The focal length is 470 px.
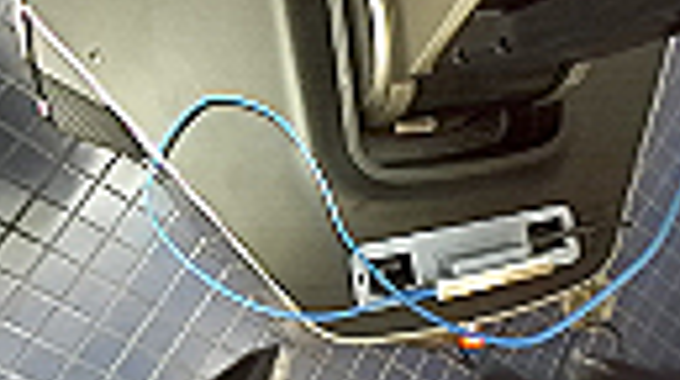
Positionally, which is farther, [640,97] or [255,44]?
[640,97]

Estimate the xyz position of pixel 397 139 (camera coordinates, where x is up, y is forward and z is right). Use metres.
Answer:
(0.041, 0.391, 0.048)

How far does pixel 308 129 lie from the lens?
1.245ft

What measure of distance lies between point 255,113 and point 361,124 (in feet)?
0.274

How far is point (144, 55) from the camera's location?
0.352 m

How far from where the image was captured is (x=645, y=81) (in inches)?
18.81

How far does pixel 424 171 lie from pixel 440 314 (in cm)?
12.2

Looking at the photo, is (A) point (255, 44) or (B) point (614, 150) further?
(B) point (614, 150)

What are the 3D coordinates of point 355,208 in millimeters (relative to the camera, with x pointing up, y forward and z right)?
(-15, 386, 13)

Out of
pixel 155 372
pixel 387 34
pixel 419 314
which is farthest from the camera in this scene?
pixel 155 372

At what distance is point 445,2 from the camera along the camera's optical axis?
0.284 m

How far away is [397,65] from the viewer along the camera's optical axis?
318mm

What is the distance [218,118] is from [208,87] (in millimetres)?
26

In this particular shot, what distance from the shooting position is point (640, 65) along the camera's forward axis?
475mm

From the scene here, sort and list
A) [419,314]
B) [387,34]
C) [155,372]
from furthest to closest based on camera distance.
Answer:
[155,372], [419,314], [387,34]

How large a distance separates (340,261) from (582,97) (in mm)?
282

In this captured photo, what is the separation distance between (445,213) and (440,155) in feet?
0.166

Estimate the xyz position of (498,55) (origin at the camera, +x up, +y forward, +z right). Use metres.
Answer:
(0.090, 0.316, 0.106)

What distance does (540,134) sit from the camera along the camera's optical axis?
42.9cm

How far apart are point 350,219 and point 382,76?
12.2 cm

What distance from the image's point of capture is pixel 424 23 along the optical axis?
299 millimetres

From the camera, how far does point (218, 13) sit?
14.56 inches
